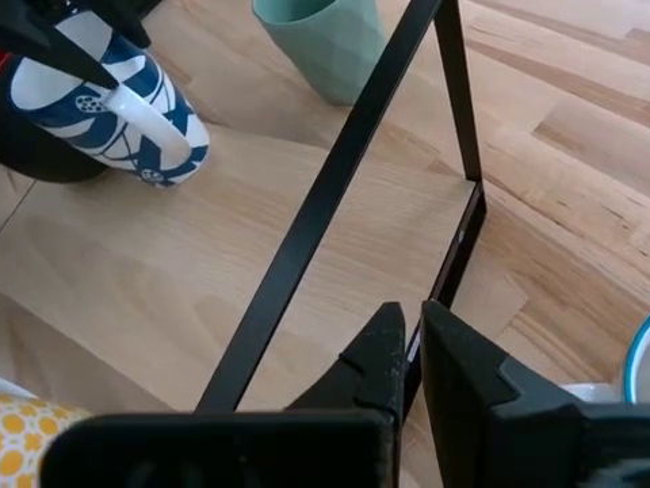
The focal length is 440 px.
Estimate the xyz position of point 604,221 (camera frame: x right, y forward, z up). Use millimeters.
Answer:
(175, 258, 14)

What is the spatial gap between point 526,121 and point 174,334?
0.946ft

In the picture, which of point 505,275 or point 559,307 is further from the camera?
point 505,275

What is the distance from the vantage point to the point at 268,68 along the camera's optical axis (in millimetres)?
451

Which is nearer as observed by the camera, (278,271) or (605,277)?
(278,271)

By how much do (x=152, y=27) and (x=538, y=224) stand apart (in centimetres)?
53.1

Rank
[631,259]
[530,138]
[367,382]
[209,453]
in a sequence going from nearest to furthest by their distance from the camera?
[209,453], [367,382], [631,259], [530,138]

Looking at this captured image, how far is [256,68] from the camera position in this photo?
1.505 ft

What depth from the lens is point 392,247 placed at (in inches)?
10.31

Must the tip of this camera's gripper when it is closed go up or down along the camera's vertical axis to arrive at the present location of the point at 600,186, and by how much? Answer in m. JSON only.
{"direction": "up", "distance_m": 0.056}

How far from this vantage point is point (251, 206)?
12.67 inches

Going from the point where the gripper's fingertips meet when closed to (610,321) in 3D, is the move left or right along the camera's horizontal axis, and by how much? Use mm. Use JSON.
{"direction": "right", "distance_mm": 142}

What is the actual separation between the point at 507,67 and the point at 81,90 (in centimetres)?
29.5

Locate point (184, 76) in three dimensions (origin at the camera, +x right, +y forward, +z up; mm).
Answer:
(-153, 503, 184)

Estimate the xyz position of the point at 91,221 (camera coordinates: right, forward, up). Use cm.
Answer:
(-19.3, 38.7, 1.9)

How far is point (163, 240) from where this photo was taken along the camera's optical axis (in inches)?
13.54

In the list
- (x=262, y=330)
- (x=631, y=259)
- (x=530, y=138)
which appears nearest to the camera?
(x=262, y=330)

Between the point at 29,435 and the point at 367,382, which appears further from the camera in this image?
the point at 29,435

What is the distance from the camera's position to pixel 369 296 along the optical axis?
0.26 metres

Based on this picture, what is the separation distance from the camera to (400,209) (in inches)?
10.64

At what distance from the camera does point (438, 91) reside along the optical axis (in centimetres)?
35.2

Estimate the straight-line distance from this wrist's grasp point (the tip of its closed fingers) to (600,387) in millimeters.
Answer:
171

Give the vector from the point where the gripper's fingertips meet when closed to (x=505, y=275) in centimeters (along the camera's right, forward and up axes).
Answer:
(9.4, 16.4, -0.1)

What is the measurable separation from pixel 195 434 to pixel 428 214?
0.24 m

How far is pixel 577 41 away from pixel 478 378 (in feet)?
1.15

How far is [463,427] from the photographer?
0.07m

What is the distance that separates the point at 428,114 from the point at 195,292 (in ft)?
0.73
